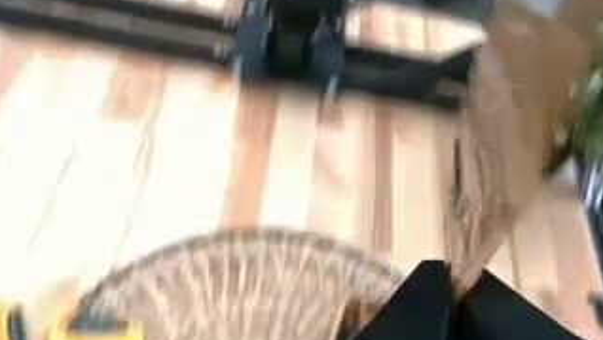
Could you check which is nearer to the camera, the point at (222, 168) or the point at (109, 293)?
The point at (109, 293) is closer.
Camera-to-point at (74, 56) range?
Maybe 69.7 cm.
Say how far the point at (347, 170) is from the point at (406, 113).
They're about 12.4 cm apart.
